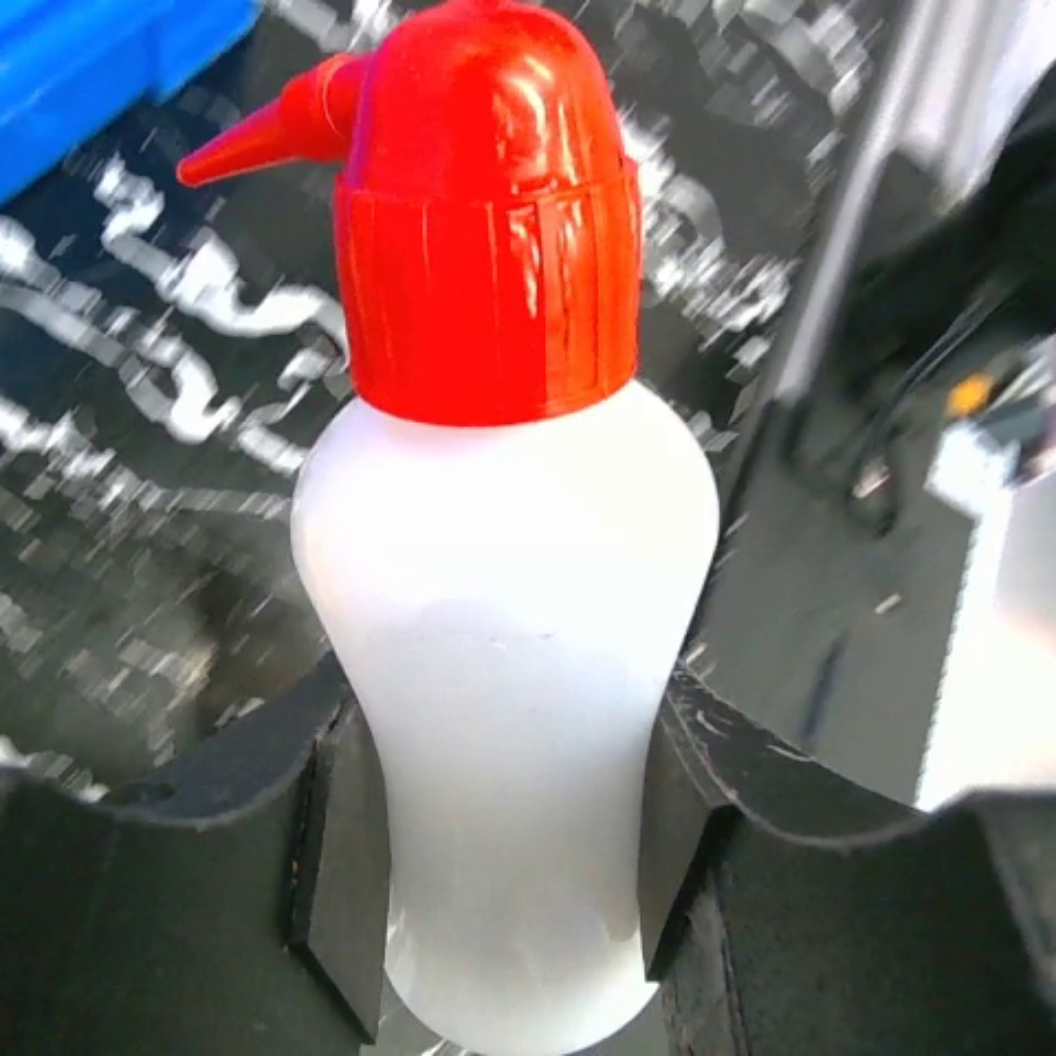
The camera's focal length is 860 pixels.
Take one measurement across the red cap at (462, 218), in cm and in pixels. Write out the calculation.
Physical span: about 4.7 cm
Opposite edges: (342, 55), (598, 401)
Span in the image = sqrt((598 - 342)^2 + (401 - 55)^2) = 430 px
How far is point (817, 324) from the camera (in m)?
0.38
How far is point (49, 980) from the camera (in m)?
0.06
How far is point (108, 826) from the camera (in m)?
0.06
